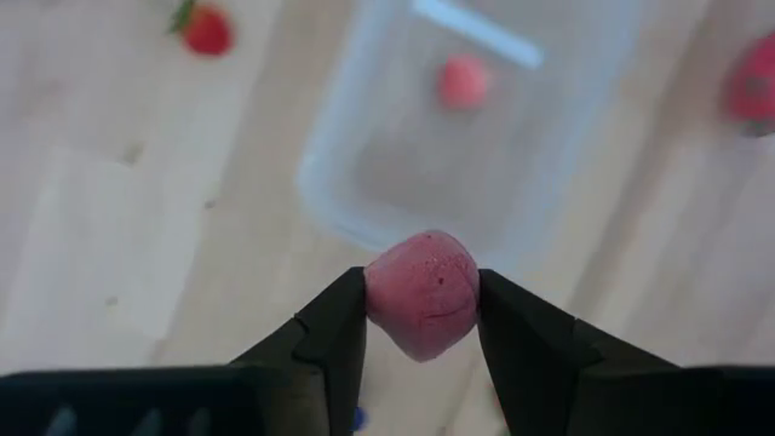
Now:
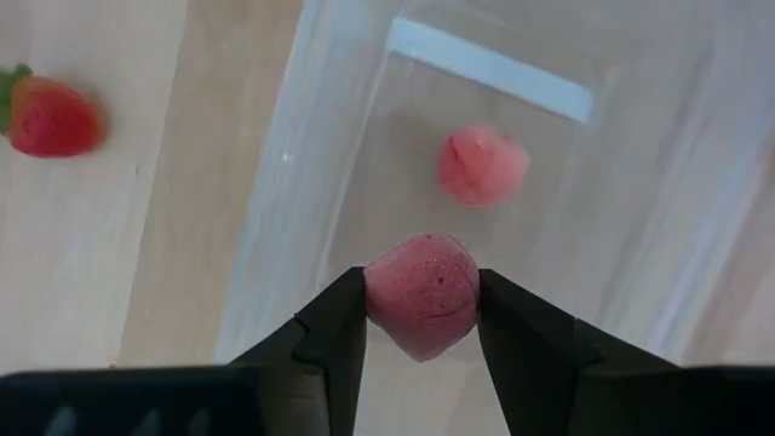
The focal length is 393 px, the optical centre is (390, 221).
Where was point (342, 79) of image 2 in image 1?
[380, 26]
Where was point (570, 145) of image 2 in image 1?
[523, 84]
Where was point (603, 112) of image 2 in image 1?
[545, 64]
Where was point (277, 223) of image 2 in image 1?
[330, 115]
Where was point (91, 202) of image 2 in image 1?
[215, 88]
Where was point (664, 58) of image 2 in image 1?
[586, 34]
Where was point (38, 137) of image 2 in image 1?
[196, 40]
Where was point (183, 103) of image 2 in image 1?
[281, 31]
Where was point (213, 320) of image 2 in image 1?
[281, 176]
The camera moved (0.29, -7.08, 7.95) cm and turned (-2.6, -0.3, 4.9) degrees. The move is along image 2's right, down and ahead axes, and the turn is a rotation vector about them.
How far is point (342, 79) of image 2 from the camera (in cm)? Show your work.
In image 1: (380, 26)
Lens distortion: small
Without the rotation = (380, 26) rotated by (2.6, 0.3, -4.9) degrees = (364, 5)
Parallax in y = 5 - 79 = -74 px
Pixels from centre = 5 - 221 = -216 px
Depth = (focal length * move down - pixels from centre * move ahead) / parallax = (393 * (-7.08) - (-216) * 7.95) / (-74) = (-2782.44 - (-1717.2)) / (-74) = -1065.24 / (-74) = 14.4 cm
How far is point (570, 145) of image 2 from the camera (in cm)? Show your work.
In image 1: (523, 84)
Lens distortion: small
Without the rotation = (523, 84) rotated by (2.6, 0.3, -4.9) degrees = (514, 52)
Parallax in y = 52 - 145 = -93 px
Pixels from centre = 52 - 221 = -169 px
Depth = (focal length * move down - pixels from centre * move ahead) / parallax = (393 * (-7.08) - (-169) * 7.95) / (-93) = (-2782.44 - (-1343.55)) / (-93) = -1438.89 / (-93) = 15.5 cm
